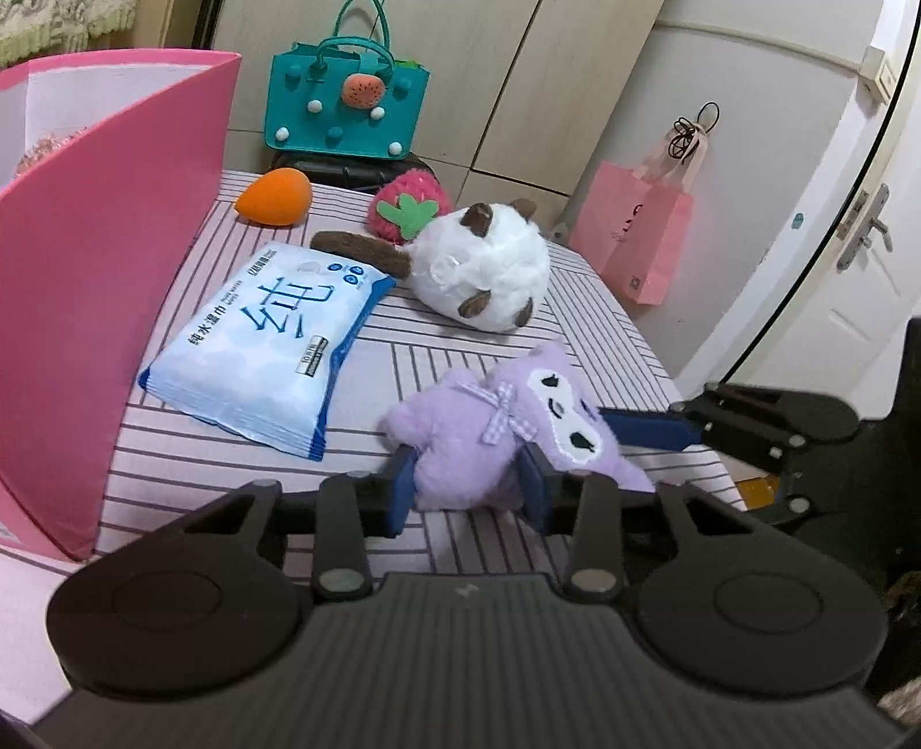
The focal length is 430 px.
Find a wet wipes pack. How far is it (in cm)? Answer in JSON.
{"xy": [271, 346], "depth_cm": 16.6}
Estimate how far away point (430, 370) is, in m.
0.220
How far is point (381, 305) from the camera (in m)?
0.246
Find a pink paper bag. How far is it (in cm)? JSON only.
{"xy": [639, 242], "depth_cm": 87.3}
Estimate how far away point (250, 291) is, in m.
0.189
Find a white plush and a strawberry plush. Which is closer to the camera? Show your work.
White plush: pixel (484, 277), depth ≈ 22.4 cm
Strawberry plush: pixel (409, 208), depth ≈ 29.0 cm
Depths: 22.4 < 29.0
Closer to the camera: white plush
